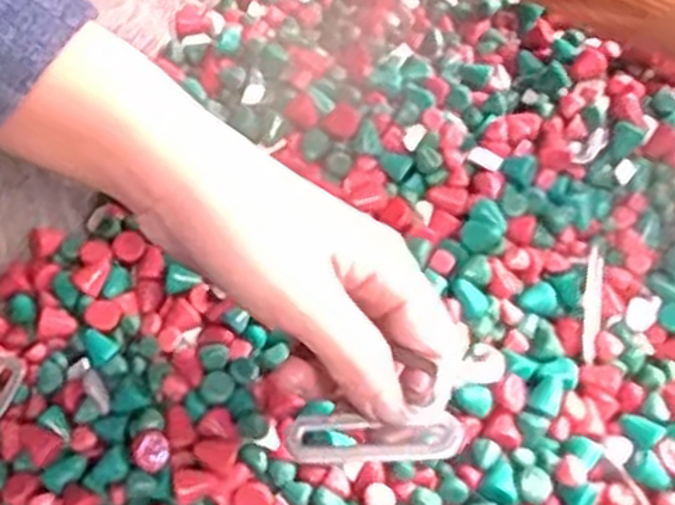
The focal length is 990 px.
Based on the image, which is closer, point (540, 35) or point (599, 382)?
point (599, 382)

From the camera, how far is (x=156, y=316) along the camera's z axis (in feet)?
1.404

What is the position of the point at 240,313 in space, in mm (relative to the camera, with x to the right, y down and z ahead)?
(-41, 25, 418)

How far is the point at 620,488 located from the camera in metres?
0.416

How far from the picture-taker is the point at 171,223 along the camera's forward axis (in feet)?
1.057

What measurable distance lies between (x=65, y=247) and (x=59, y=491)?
113 mm

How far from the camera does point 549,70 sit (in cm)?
48.9

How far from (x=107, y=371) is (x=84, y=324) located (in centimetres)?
2.3

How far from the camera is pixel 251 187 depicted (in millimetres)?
320

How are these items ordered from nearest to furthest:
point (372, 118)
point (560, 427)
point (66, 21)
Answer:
1. point (66, 21)
2. point (560, 427)
3. point (372, 118)

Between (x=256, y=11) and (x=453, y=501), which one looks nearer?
(x=453, y=501)

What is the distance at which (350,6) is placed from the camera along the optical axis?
53.4 cm

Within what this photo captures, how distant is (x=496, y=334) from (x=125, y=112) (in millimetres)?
203

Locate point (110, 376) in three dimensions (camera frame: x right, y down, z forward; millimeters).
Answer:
(-95, 52, 413)

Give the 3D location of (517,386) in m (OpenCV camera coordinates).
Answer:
(0.071, 0.053, 0.425)

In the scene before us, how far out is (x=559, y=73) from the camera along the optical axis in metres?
0.487

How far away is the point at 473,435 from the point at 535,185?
0.390 ft

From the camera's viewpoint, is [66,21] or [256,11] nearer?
[66,21]

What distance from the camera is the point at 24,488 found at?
1.252ft

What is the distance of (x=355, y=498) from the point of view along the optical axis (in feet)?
1.287

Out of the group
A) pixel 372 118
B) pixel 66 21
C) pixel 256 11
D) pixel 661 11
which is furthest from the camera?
pixel 256 11

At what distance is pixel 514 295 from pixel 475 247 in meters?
0.026

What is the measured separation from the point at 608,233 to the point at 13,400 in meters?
0.274
